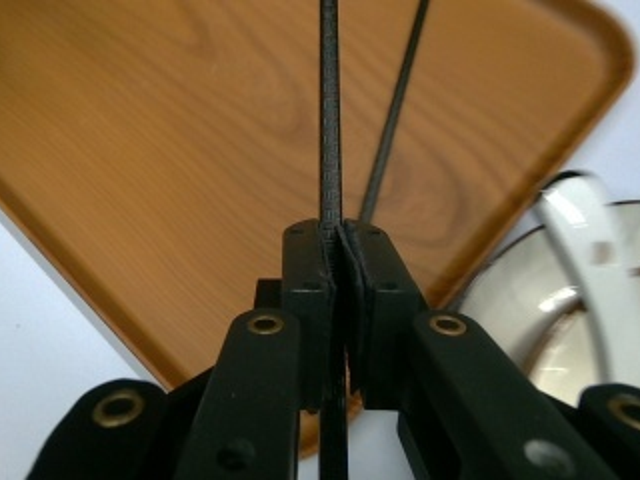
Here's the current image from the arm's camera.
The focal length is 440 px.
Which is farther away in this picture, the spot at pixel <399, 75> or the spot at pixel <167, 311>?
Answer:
spot at pixel <399, 75>
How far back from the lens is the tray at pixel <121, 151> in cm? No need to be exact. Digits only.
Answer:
20
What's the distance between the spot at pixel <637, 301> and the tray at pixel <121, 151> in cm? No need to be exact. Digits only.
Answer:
20
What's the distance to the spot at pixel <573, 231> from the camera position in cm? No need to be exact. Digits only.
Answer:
11
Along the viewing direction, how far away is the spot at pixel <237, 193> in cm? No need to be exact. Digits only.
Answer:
20
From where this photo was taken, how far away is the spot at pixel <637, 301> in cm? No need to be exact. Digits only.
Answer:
11
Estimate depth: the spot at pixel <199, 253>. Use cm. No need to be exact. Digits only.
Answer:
19
